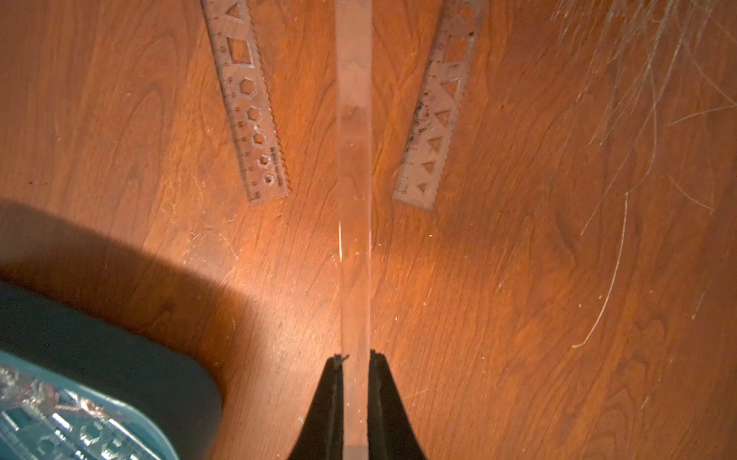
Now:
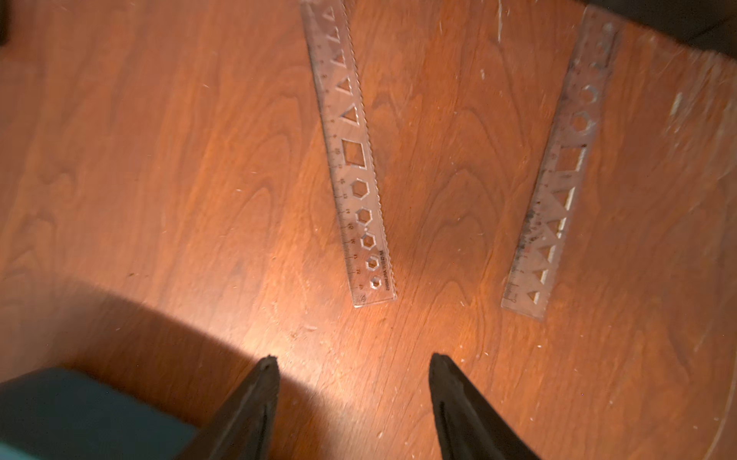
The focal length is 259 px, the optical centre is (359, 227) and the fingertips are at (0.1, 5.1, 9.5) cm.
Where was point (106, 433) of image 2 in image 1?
out of view
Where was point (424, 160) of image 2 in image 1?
[312, 56]
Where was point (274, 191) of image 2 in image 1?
[164, 93]
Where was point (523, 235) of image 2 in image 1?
[411, 127]
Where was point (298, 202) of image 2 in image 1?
[188, 104]
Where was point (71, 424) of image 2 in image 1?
out of view
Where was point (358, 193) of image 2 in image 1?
[246, 91]
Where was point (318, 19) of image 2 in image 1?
out of view
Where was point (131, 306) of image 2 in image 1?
[33, 213]
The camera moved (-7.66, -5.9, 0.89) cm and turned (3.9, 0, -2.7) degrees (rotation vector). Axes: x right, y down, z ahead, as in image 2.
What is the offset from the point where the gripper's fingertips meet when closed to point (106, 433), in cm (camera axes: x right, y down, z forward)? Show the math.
Match in image 1: out of view, so can't triangulate
Depth ≈ 14.3 cm
Right of the camera ≈ -14.0 cm
Down from the camera ≈ 10.7 cm
From the fingertips = (right, down, depth) - fingertips = (-14.0, 10.7, 14.3) - (0.1, 5.1, 9.5) = (-14.1, 5.6, 4.8) cm
Between the fingers? no
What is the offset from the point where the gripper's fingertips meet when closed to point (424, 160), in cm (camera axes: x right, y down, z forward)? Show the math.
Match in image 1: (312, 56)
Lens distortion: small
Without the rotation = (312, 56) rotated by (-3.9, 0, 2.7) degrees = (321, 78)
Parallax in x = 321 - 424 = -103 px
Pixels from centre = 321 - 359 = -38 px
Depth = (focal length · move right - pixels from centre · move ahead) / parallax = (259 · (-7.66) - (-38) · 0.89) / (-103) = (-1983.94 - (-33.82)) / (-103) = -1950.12 / (-103) = 18.9 cm
Right of the camera ≈ 4.8 cm
Down from the camera ≈ -4.5 cm
From the fingertips = (right, down, depth) - fingertips = (4.8, -4.5, 18.9) - (0.1, 5.1, 9.5) = (4.7, -9.6, 9.4) cm
Between the fingers? no
